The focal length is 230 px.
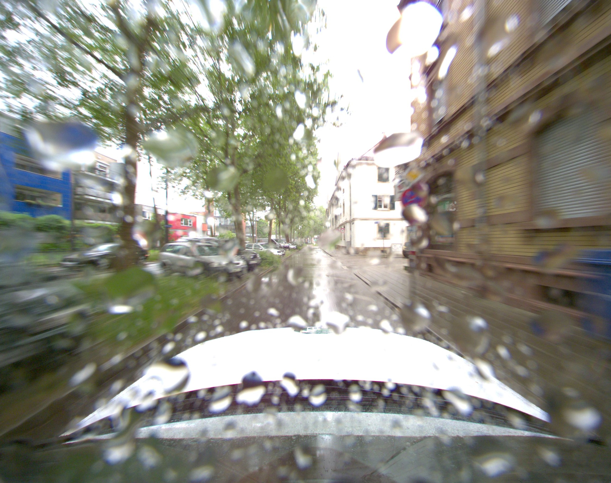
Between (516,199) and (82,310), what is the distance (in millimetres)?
7694

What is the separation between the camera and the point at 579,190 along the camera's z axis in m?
3.90

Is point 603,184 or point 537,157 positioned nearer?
point 603,184

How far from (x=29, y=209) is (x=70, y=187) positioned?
4.42m

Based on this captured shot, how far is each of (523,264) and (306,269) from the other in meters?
9.27

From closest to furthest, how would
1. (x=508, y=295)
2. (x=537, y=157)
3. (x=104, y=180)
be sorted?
1. (x=537, y=157)
2. (x=508, y=295)
3. (x=104, y=180)

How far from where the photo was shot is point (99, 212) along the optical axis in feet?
91.3

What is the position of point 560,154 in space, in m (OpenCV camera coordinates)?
(4.61, -1.55, 4.20)

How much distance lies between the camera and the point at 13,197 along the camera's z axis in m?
19.8

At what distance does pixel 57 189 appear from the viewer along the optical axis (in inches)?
911

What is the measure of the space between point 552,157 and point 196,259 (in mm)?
10070

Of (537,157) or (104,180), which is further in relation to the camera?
(104,180)

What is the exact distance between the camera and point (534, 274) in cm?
444

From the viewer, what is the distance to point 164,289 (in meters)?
5.32

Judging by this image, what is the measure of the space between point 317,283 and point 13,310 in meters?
6.88

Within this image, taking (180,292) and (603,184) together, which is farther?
(180,292)

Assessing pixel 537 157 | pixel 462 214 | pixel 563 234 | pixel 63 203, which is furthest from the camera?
pixel 63 203

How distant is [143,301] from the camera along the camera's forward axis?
477 cm

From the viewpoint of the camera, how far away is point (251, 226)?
1866 inches

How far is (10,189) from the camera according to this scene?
1952 cm

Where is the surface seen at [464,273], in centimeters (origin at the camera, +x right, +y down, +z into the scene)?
(434, 92, 639)

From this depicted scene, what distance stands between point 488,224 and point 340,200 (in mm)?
28577

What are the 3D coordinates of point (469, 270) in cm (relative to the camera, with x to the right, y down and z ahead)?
(434, 82, 620)
